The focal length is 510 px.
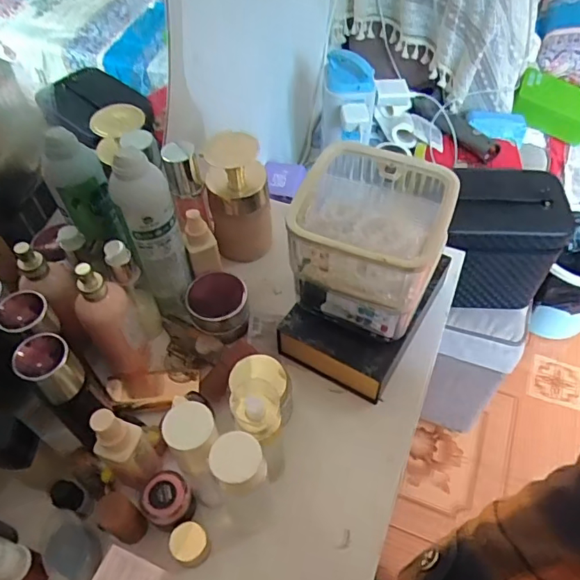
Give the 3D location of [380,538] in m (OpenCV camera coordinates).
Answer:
(0.090, 0.248, 0.511)

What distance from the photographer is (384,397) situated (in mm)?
596

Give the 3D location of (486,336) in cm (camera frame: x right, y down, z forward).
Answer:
(36.8, 8.8, 95.9)

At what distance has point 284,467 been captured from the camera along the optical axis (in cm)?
54.6

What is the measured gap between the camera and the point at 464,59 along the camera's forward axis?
111.2cm

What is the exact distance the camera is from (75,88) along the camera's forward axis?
101.8cm

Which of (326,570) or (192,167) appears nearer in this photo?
(326,570)

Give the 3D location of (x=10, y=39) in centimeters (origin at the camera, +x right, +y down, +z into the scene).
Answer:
(-88.5, -79.3, 162.0)

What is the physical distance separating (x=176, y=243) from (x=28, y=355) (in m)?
0.21

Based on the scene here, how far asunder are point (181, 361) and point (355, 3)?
0.91 metres

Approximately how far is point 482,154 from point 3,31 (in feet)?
4.94

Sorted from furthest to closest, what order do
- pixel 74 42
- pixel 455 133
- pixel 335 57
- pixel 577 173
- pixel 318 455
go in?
pixel 74 42, pixel 577 173, pixel 455 133, pixel 335 57, pixel 318 455

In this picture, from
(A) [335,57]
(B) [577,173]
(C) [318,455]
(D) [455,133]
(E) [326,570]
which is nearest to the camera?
(E) [326,570]

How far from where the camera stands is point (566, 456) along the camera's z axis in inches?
51.21

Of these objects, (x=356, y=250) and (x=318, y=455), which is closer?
(x=356, y=250)

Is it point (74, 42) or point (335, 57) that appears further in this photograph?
point (74, 42)

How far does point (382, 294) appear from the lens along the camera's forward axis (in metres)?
0.49

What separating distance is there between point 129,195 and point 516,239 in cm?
61.8

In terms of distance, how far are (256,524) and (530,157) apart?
1.12 metres

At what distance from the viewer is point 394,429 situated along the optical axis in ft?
1.89

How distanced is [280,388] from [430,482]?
0.87 m

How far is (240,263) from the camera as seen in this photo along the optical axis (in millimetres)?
719

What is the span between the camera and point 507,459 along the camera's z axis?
1306mm
